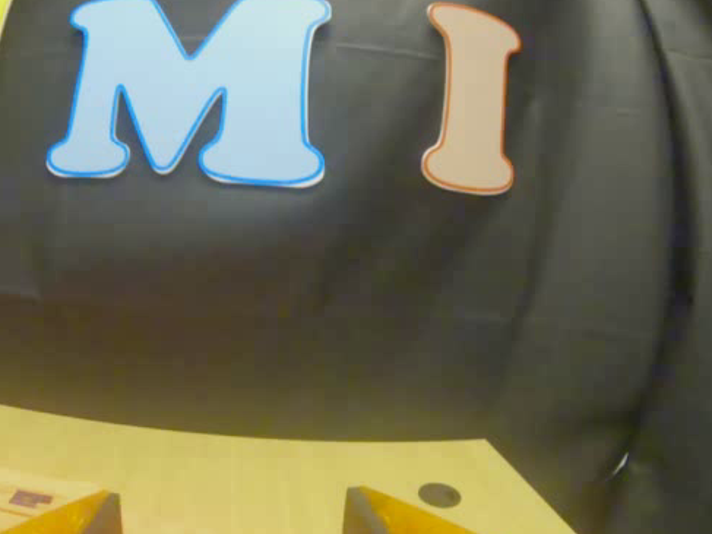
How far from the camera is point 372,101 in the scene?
0.574 m

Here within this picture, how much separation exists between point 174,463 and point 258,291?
0.257 m

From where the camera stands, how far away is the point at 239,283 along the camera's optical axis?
552mm

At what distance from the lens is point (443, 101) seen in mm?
594

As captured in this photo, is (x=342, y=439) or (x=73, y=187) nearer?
(x=73, y=187)

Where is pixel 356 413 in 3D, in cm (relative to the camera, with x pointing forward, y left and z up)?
(61.9, -0.7, -22.6)

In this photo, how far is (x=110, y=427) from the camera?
0.506 meters

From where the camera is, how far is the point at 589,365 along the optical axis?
2.258ft

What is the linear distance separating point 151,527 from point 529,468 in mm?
613

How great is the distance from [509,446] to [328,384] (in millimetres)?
340

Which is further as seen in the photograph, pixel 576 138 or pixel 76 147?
pixel 576 138

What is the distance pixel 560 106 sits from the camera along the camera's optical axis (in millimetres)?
637

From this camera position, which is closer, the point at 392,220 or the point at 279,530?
the point at 279,530

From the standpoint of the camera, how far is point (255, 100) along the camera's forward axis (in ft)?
1.772

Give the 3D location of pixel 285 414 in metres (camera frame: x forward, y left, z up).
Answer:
(0.590, 0.087, -0.223)

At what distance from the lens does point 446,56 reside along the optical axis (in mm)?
588

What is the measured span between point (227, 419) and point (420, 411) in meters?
0.274

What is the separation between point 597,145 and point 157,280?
26.86 inches

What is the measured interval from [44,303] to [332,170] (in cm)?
40.8

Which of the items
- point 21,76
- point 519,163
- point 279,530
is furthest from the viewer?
point 519,163

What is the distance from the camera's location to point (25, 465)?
368 mm

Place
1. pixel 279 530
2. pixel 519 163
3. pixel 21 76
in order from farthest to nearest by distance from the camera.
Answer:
pixel 519 163
pixel 21 76
pixel 279 530

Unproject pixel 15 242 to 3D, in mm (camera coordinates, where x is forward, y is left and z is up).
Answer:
(466, 415, 42)
